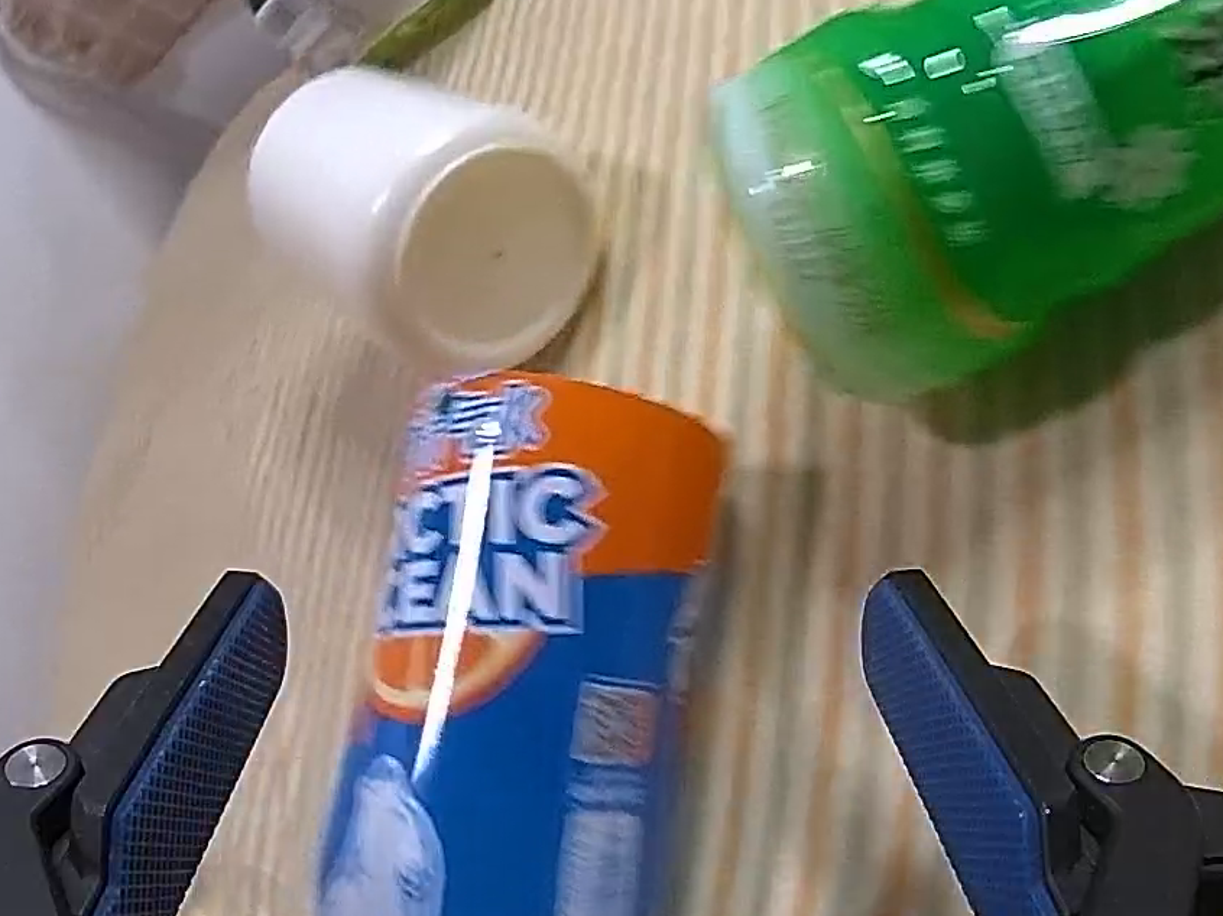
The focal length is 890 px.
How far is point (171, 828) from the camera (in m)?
0.075
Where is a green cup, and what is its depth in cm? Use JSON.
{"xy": [1070, 107], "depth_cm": 10.4}
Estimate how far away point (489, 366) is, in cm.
22.2
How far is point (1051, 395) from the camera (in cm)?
14.4
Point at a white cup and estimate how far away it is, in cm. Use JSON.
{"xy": [434, 208], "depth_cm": 19.5}
